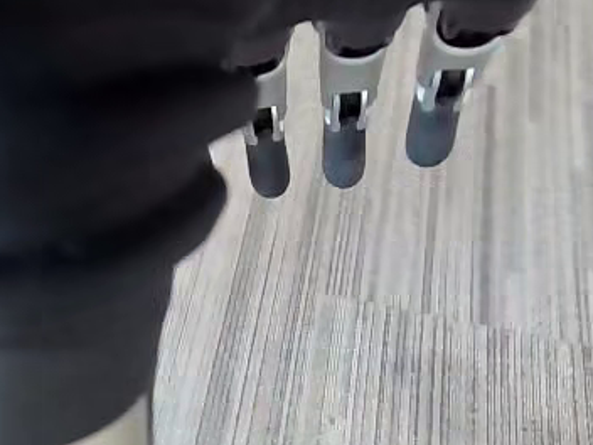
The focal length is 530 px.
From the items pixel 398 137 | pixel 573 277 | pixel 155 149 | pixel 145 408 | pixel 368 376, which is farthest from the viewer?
pixel 398 137

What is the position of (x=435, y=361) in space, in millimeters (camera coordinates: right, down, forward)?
(134, 137, 538)

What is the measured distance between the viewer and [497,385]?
21.00 inches

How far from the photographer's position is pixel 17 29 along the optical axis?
52mm

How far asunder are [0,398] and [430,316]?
1.724 ft

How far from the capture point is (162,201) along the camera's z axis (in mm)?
69

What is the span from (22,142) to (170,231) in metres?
0.022

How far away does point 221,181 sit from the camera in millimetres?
80

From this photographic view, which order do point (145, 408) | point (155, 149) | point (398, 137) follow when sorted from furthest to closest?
point (398, 137) → point (145, 408) → point (155, 149)

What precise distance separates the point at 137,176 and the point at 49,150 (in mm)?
11

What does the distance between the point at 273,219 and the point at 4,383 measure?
20.69 inches

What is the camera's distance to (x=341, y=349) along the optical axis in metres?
0.533

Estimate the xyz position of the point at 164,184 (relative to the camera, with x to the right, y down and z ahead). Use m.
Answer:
(-0.017, -0.005, 0.069)

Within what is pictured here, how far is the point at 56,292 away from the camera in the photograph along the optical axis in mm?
65

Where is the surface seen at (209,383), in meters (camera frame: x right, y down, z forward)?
(-0.084, 0.157, 0.506)

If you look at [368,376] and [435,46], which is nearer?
[435,46]

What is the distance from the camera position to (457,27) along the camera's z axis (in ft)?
0.415

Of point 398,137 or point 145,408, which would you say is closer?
point 145,408

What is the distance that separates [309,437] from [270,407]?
44 mm

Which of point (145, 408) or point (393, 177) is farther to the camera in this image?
point (393, 177)

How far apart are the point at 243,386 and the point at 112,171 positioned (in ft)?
1.559

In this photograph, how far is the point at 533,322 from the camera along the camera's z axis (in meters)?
0.567

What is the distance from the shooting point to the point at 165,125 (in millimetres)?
64
